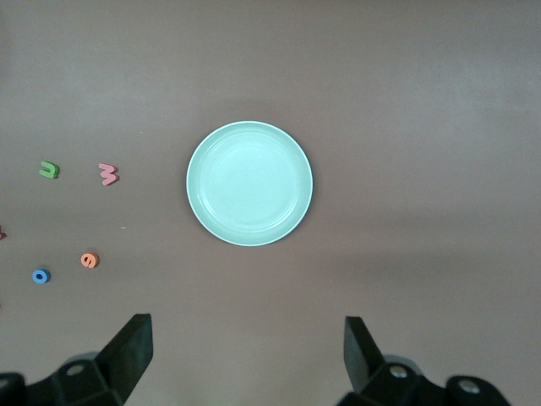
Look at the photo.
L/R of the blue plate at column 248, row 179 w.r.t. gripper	left
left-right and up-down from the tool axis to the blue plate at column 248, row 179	left: 0.024 meters, then up: 0.056 meters
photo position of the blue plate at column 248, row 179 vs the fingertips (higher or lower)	higher
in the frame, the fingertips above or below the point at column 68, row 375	above
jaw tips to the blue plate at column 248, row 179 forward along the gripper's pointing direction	0.378 meters
